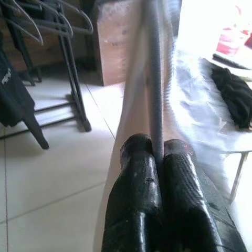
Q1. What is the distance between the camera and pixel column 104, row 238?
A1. 6.3 centimetres

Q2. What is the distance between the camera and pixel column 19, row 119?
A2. 82.7 centimetres

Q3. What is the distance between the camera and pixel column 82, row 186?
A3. 89.8 centimetres

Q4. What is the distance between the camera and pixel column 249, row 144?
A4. 55.3 centimetres

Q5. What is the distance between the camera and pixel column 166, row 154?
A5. 7.5 centimetres

